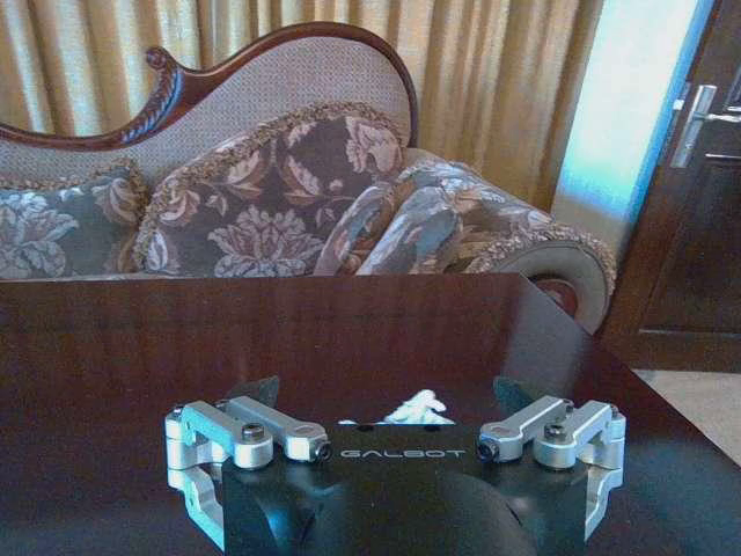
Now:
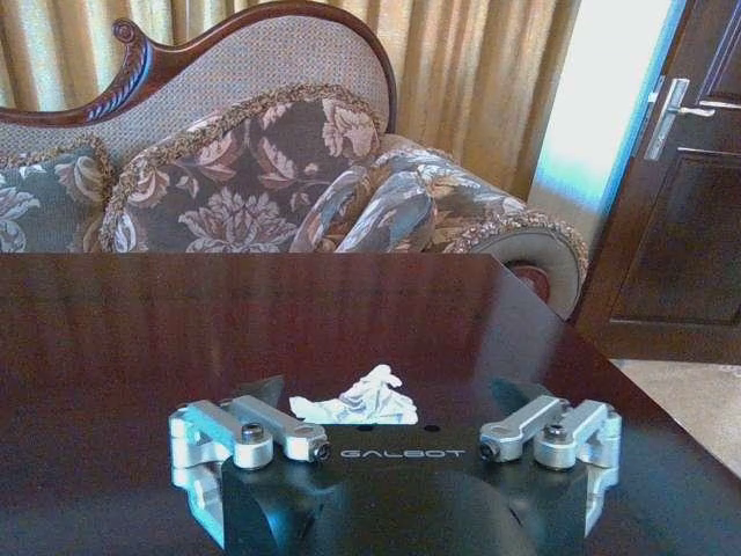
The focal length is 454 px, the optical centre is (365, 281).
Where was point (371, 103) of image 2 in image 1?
[393, 119]
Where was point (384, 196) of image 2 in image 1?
[410, 212]
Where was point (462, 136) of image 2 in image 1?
[483, 147]
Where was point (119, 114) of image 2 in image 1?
[151, 136]
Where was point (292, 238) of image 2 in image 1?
[318, 253]
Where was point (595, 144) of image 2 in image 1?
[619, 152]
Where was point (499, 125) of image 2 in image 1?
[520, 135]
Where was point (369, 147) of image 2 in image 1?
[393, 162]
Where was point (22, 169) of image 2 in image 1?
[62, 192]
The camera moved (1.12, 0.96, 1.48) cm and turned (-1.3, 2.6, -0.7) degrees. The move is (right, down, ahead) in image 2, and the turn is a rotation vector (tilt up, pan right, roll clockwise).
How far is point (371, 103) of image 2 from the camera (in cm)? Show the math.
In image 1: (393, 119)
Lens distortion: small
Corrected for the turn = (393, 119) rotated by (1.3, -2.6, 0.7) degrees = (375, 108)
Parallax in y = 108 - 103 = 5 px, too small to triangulate
Depth ≈ 141.6 cm
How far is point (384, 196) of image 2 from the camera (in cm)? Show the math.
In image 1: (410, 212)
Lens distortion: small
Corrected for the turn = (410, 212) rotated by (1.3, -2.6, 0.7) degrees = (390, 202)
Parallax in x = 390 - 384 = 6 px, too small to triangulate
Depth ≈ 89.1 cm
